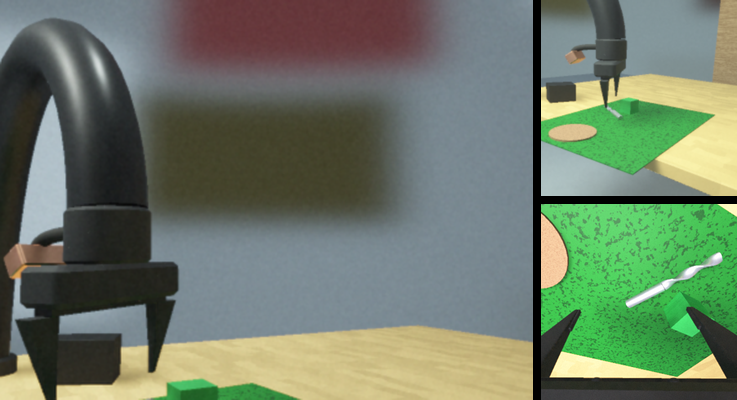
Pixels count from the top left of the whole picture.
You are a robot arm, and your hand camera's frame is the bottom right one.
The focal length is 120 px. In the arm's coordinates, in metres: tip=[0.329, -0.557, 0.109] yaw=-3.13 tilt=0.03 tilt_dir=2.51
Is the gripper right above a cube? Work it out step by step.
Cube: at (680, 315)
Where the gripper would land: (630, 287)
Error right in the picture ≈ 0.060 m
Error up in the picture ≈ -0.024 m
Picture right, in the arm's axes = (cos(yaw), sin(yaw)) = (cos(-3.13), sin(-3.13)) = (-1.000, -0.012)
Picture up, in the arm's axes = (-sin(yaw), cos(yaw)) = (0.012, -1.000)
Move = error right * picture right + error up * picture up = 0.060 * (-1.000, -0.012) + (-0.024) * (0.012, -1.000) = (-0.060, 0.023) m
New position = tip + move = (0.329, -0.557) + (-0.060, 0.023) = (0.269, -0.534) m
Length of the move = sqrt((-0.060)^2 + 0.023^2) = 0.064 m
Lined up (within 0.02 m)? 0.064 >= 0.02, so no
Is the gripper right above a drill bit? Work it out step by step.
Drill bit: at (668, 283)
Where the gripper would land: (630, 287)
Error right in the picture ≈ 0.047 m
Error up in the picture ≈ 0.008 m
Picture right, in the arm's axes = (cos(yaw), sin(yaw)) = (cos(-3.13), sin(-3.13)) = (-1.000, -0.012)
Picture up, in the arm's axes = (-sin(yaw), cos(yaw)) = (0.012, -1.000)
Move = error right * picture right + error up * picture up = 0.047 * (-1.000, -0.012) + 0.008 * (0.012, -1.000) = (-0.047, -0.009) m
New position = tip + move = (0.329, -0.557) + (-0.047, -0.009) = (0.282, -0.566) m
Length of the move = sqrt((-0.047)^2 + (-0.009)^2) = 0.048 m
Lined up (within 0.02 m)? 0.048 >= 0.02, so no
